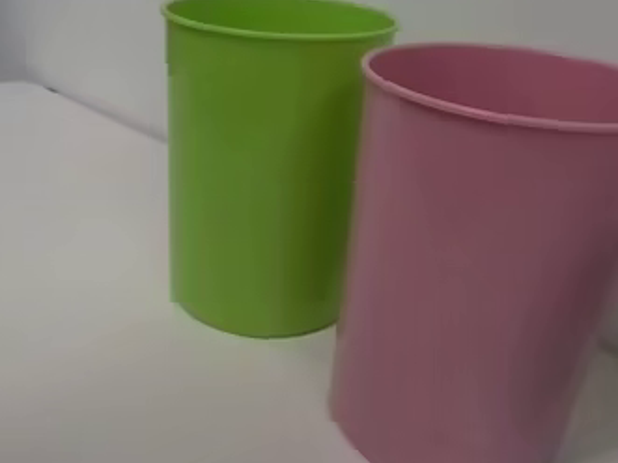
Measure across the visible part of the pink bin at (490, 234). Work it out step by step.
Actual span: about 13.4 cm
Edges: (350, 256), (616, 283)
Apparent span = sqrt((616 - 350)^2 + (283 - 256)^2) = 267 px
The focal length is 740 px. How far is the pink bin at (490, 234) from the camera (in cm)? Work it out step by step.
Depth = focal length * actual span / apparent span = 740 * 13.4 / 267 = 37.1 cm
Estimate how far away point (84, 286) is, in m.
0.607
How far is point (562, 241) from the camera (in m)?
0.335
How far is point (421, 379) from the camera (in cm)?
39.5
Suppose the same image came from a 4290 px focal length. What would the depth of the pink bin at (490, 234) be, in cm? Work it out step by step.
Depth = focal length * actual span / apparent span = 4290 * 13.4 / 267 = 215.3 cm
